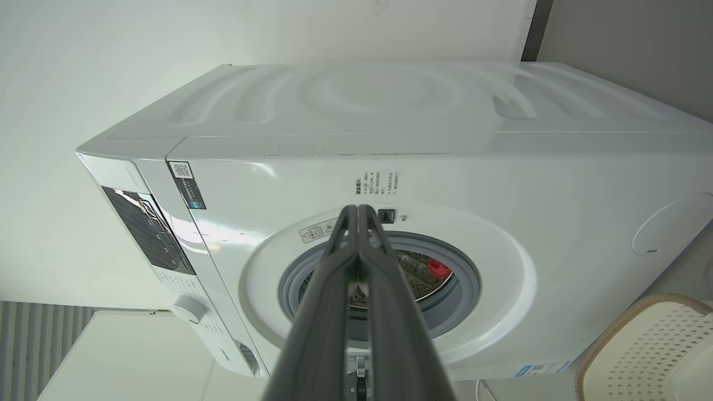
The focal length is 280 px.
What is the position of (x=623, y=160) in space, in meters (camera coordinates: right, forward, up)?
(0.299, 0.295, 0.042)

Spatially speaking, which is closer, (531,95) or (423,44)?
(531,95)

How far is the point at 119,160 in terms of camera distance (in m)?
0.301

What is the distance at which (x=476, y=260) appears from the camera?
424mm

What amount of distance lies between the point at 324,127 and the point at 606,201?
362 mm

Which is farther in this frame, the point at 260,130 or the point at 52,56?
the point at 52,56

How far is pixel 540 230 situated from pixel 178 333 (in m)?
1.592

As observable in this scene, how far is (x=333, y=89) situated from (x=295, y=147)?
0.232m

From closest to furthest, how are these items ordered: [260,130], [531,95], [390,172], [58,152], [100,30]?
[390,172]
[260,130]
[531,95]
[100,30]
[58,152]

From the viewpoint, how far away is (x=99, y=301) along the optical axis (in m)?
1.553

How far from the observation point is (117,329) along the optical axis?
4.495ft

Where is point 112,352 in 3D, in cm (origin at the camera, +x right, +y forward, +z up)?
(-116.5, 125.5, -74.4)

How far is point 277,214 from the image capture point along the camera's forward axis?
1.103 feet

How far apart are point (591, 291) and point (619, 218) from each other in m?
0.167

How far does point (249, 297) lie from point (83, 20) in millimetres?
932

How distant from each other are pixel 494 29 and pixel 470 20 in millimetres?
77

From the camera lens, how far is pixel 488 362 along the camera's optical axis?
59.2 centimetres

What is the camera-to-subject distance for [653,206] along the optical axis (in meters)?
0.335

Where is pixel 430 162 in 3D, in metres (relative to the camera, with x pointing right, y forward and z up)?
(0.080, 0.294, 0.038)

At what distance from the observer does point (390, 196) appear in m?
0.320

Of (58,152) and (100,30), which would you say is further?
(58,152)

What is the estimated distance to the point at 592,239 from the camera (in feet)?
1.202

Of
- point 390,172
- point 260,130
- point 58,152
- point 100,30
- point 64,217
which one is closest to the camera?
point 390,172
